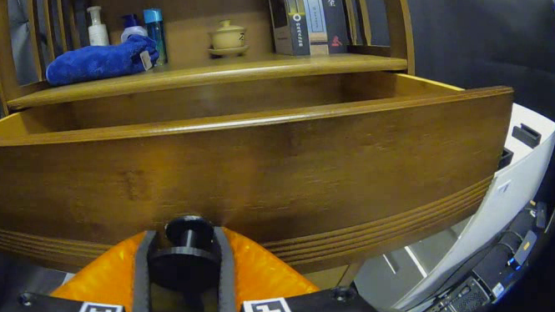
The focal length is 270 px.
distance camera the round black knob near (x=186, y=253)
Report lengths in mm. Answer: around 118 mm
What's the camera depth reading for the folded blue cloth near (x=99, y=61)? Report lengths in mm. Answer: around 344 mm
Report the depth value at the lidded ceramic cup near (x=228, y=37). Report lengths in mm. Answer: around 524 mm
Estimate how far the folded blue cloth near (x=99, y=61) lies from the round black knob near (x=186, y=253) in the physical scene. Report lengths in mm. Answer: around 400 mm
